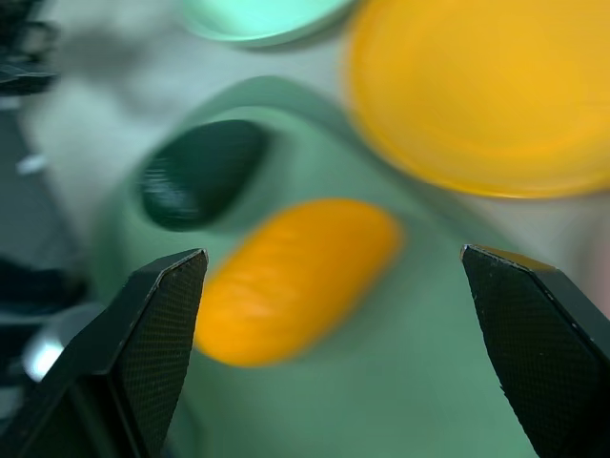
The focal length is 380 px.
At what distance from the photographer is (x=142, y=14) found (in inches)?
13.91

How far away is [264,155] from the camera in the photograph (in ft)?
0.76

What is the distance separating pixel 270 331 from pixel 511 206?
0.478 feet

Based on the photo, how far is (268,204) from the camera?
243 millimetres

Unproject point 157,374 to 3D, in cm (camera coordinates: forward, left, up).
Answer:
(6.8, 2.6, -2.7)

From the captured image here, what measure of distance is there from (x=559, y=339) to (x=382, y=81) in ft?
0.69

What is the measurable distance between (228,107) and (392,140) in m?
0.13

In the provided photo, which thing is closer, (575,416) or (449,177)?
(575,416)

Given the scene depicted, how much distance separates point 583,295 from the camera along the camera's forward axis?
0.07 metres

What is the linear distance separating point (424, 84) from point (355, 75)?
0.04 m

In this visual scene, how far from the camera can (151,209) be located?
22.4 cm

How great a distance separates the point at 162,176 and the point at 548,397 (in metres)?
0.21

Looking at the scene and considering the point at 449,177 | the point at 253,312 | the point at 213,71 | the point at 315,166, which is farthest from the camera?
the point at 213,71

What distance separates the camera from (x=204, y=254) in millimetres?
100

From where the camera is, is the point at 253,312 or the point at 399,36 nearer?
the point at 253,312

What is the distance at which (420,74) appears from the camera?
24.1cm

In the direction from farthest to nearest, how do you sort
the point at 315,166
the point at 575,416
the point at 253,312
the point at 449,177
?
the point at 315,166
the point at 449,177
the point at 253,312
the point at 575,416

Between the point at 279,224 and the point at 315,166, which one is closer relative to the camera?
the point at 279,224

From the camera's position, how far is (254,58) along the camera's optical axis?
29.2 centimetres

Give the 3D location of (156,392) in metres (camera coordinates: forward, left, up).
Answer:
(0.067, 0.026, -0.030)

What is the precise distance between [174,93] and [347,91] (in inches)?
5.78

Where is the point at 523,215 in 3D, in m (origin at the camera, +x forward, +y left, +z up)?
(0.201, -0.120, 0.007)

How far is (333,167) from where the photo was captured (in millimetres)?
238
